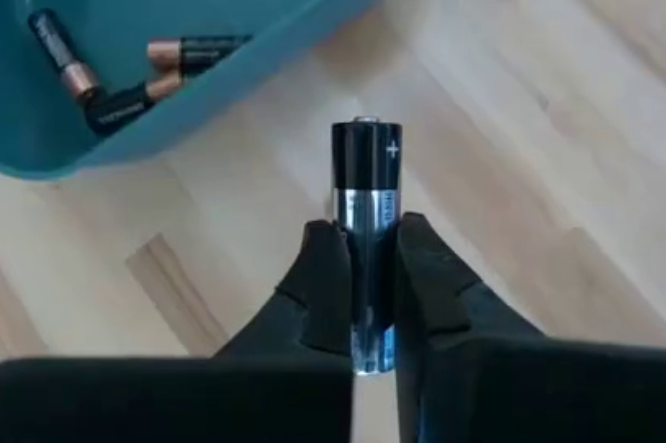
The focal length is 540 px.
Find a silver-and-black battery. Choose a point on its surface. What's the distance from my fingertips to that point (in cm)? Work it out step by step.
Where the fingertips would meet: pixel (339, 251), depth ≈ 10.9 cm
Silver-and-black battery: pixel (367, 138), depth ≈ 10.0 cm
Forward = object depth - fingertip depth = 10.0 - 10.9 = -0.9 cm
Right of the fingertips ≈ 0.4 cm
Down from the fingertips ≈ -2.3 cm
Distance = √(forward² + right² + down²) = √((-0.9)² + 0.4² + (-2.3)²) = 2.5 cm
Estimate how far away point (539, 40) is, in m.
0.24
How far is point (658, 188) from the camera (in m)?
0.23
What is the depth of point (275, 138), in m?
0.25
